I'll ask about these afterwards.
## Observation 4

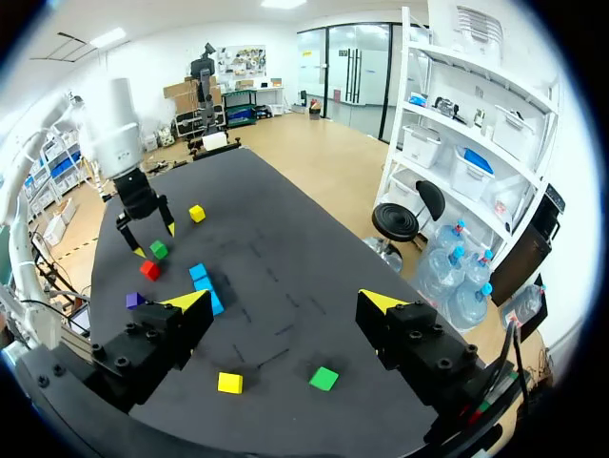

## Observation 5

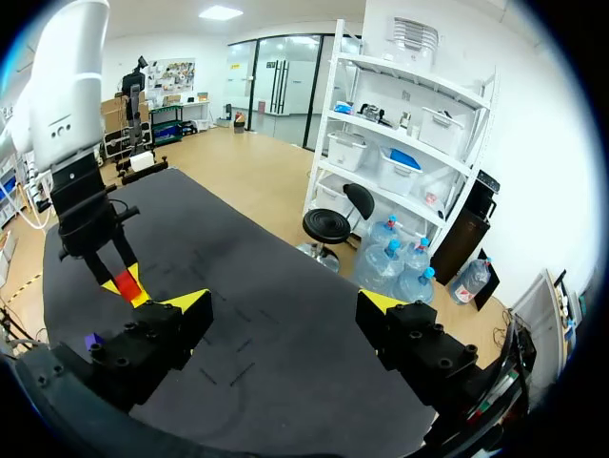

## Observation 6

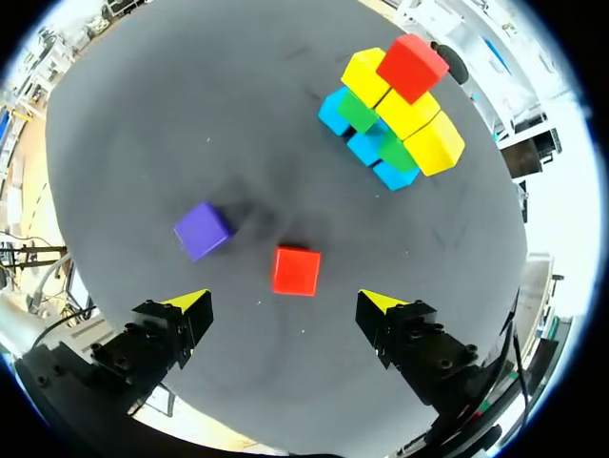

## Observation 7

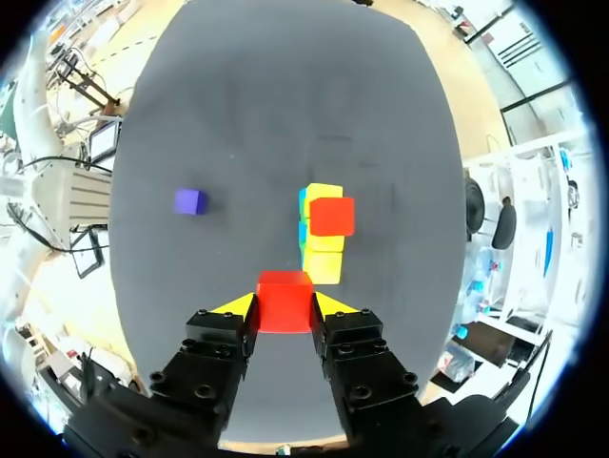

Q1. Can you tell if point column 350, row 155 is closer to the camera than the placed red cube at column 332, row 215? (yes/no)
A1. no

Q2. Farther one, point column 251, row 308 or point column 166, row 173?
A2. point column 166, row 173

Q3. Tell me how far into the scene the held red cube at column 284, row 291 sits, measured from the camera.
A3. 0.101 metres

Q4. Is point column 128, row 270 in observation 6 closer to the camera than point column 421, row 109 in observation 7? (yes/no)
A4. yes

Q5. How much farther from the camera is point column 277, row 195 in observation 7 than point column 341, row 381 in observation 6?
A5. 0.104 metres

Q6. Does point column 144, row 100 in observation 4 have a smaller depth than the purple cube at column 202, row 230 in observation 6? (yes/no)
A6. no

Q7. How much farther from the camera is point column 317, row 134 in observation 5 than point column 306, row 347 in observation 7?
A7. 2.992 metres

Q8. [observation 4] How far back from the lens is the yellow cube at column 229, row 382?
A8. 0.206 metres

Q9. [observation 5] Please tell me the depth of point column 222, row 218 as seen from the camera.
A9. 0.542 metres

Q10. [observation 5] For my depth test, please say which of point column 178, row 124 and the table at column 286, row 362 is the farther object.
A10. point column 178, row 124

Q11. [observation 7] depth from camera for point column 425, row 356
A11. 0.302 metres

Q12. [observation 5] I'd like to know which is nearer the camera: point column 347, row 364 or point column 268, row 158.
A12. point column 347, row 364

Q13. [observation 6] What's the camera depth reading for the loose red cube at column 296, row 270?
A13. 0.131 metres

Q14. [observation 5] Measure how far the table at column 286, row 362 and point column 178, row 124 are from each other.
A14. 4.487 metres

